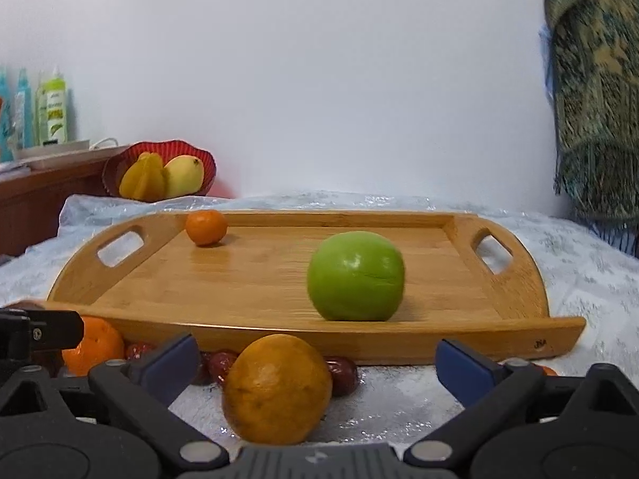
(1) What is the distance between the camera and the bamboo tray, in cm? No need to be exact. Format: JSON
Solution: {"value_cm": 21}
(2) distance camera the green apple
[cm] No need to be exact. Format: JSON
Solution: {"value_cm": 21}
(3) To pick up the small tangerine, how wide is it across, in cm? No need to be exact. Format: JSON
Solution: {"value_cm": 4}
(4) Of the yellow-orange citrus and the small tangerine, which is a longer way from the camera? Format: JSON
Solution: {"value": "small tangerine"}
